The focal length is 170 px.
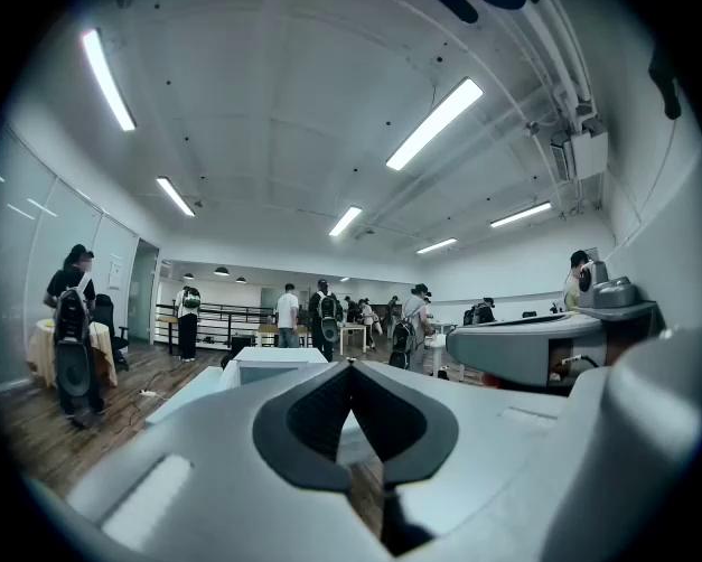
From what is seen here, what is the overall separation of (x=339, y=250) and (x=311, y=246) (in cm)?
86.4

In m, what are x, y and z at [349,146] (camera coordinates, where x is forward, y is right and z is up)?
(2.248, -0.015, 2.137)

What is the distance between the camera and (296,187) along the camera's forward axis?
3253 mm

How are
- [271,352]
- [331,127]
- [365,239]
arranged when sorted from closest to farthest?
1. [271,352]
2. [331,127]
3. [365,239]

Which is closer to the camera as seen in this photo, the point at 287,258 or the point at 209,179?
the point at 209,179

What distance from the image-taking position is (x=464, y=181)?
8.203 ft

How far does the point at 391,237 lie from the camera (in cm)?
527.5

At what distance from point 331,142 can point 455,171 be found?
209.7 cm

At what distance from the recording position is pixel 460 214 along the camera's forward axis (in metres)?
3.44

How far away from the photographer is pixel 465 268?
473.3 cm

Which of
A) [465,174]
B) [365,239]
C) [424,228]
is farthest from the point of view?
[365,239]

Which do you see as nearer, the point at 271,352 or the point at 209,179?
the point at 271,352

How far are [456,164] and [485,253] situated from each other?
3.18 metres

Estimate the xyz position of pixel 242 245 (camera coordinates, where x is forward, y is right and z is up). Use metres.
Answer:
(3.955, -2.860, 0.927)

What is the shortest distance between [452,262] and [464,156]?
148.51 inches

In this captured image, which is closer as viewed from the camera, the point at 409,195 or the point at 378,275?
the point at 409,195

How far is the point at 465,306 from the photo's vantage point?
468.5cm

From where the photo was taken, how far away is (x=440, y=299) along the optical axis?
18.062ft

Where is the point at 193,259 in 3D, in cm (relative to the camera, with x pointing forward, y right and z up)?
(336.9, -403.8, 55.0)

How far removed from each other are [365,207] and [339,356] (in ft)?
12.31

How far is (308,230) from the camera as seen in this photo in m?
4.73

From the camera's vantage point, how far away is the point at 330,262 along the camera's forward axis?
4.95m

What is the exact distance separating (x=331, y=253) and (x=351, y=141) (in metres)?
3.17
